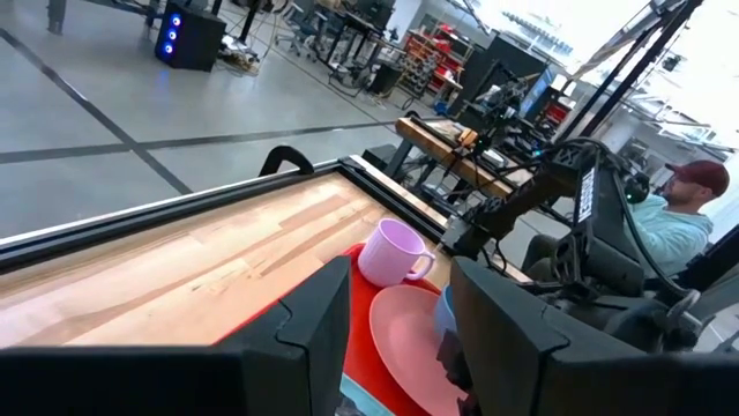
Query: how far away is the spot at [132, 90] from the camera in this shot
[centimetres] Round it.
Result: 251 cm
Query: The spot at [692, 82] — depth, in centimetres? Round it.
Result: 331 cm
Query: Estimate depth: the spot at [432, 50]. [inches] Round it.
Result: 202 in
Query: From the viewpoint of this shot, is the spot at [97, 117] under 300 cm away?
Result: Yes
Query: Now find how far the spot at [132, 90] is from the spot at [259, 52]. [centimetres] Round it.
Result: 250 cm
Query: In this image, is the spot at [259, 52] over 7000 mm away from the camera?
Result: No
